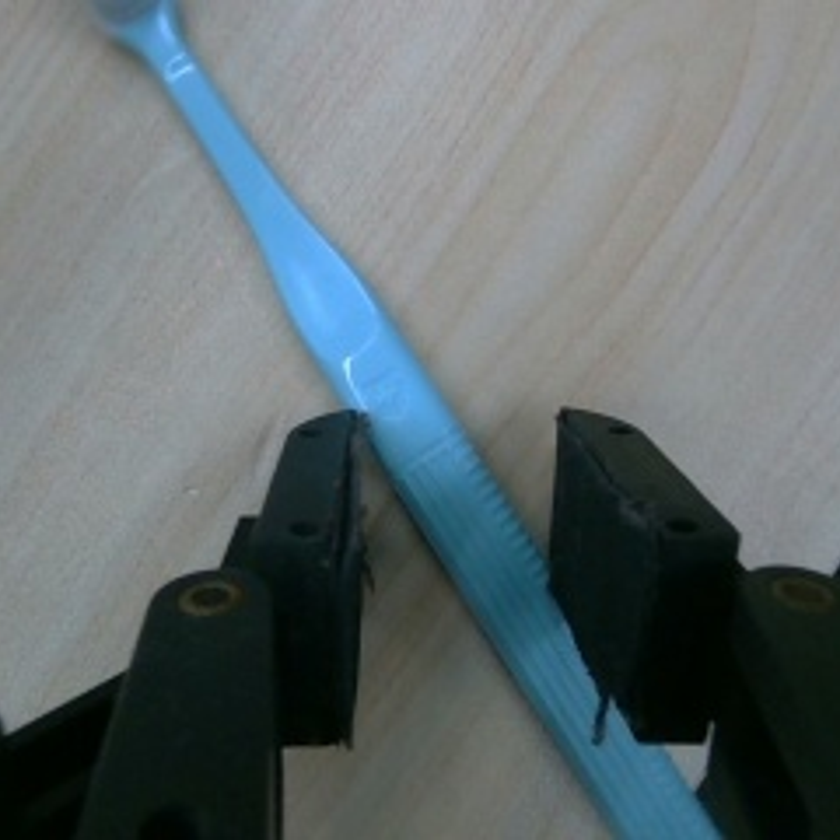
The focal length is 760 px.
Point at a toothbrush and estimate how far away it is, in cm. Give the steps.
Position in the image: (446, 488)
Edge pixels: (371, 438), (439, 395)
Apparent size = sqrt((439 - 371)^2 + (438 - 395)^2) = 80 px
Real size: about 1.2 cm
Distance from the camera = focal length * real size / apparent size = 760 * 1.2 / 80 = 11.4 cm
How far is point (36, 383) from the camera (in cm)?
11.2
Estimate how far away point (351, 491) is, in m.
0.085
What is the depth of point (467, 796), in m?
0.112
